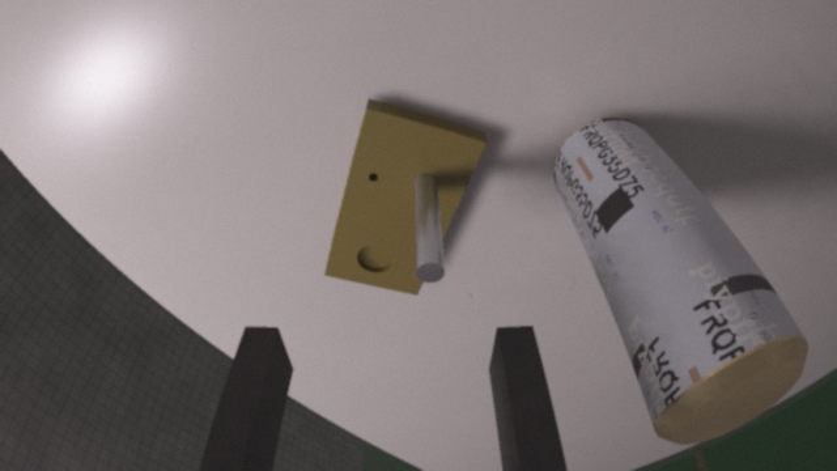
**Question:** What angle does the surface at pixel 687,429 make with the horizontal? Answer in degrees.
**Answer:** 0°

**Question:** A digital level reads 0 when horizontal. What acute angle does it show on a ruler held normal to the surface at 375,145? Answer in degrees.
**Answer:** 90°

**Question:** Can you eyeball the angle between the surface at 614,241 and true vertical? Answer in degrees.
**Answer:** 0°

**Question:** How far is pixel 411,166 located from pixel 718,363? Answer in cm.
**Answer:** 14.0 centimetres

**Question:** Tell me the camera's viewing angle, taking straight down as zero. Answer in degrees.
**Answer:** 39°

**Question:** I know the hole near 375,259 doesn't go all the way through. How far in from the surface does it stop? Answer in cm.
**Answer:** 0.4 centimetres

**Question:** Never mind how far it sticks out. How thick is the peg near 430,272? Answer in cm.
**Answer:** 1.0 centimetres

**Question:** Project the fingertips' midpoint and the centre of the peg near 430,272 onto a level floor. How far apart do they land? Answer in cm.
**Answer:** 1.8 centimetres

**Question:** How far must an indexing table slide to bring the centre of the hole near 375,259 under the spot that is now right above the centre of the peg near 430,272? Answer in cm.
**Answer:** 5.3 centimetres

